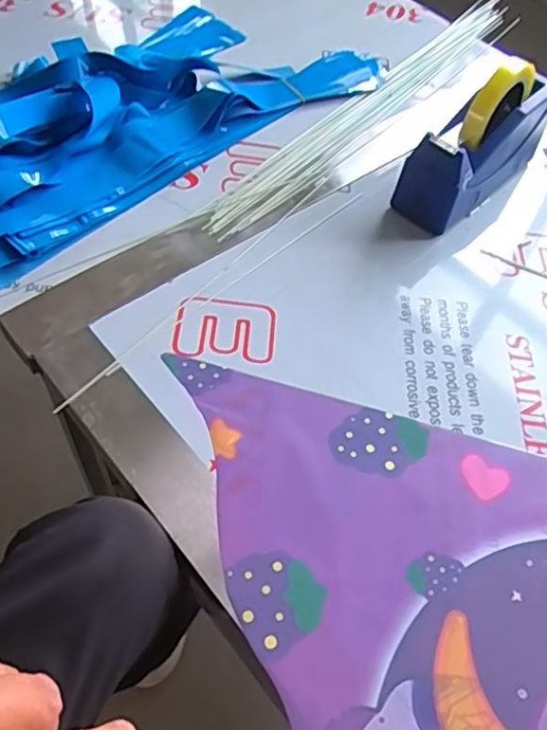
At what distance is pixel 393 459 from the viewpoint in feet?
1.690

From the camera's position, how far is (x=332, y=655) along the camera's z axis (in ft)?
1.398

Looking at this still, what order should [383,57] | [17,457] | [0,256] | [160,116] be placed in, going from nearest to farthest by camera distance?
[0,256] → [160,116] → [383,57] → [17,457]

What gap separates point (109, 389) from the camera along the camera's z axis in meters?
0.538

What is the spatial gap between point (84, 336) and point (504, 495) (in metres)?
0.391

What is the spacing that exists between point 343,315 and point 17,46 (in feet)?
2.358

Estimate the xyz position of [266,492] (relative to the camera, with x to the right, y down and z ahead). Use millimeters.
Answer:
(-5, 102, 490)

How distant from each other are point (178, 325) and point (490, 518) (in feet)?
1.039

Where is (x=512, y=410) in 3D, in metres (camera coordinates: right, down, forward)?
(0.213, 0.041, 0.552)

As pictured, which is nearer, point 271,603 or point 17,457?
point 271,603

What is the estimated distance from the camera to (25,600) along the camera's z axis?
1.249 feet

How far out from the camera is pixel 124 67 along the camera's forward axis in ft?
2.457

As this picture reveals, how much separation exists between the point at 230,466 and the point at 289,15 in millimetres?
760

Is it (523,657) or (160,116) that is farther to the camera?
(160,116)

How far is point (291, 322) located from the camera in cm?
58.8

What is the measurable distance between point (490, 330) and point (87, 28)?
2.450 ft

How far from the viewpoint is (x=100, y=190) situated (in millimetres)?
659

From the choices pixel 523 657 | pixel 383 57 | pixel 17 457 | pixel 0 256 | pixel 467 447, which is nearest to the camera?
pixel 523 657

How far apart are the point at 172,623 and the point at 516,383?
0.538 metres

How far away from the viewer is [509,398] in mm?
559

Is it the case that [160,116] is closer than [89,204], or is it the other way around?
[89,204]

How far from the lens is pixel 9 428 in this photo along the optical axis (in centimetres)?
104.7

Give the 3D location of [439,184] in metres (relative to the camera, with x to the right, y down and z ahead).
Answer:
(0.173, -0.188, 0.645)
